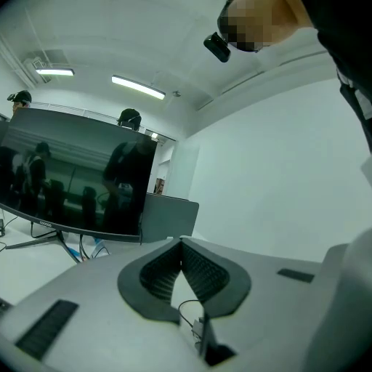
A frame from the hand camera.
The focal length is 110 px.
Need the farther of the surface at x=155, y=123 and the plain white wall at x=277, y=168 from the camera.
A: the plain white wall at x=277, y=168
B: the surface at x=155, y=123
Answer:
B
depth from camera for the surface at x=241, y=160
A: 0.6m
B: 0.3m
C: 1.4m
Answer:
C
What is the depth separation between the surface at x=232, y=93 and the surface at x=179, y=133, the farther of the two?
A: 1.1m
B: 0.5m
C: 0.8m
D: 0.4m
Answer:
A
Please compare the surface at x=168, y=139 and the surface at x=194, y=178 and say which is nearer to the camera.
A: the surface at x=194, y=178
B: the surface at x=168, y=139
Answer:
A
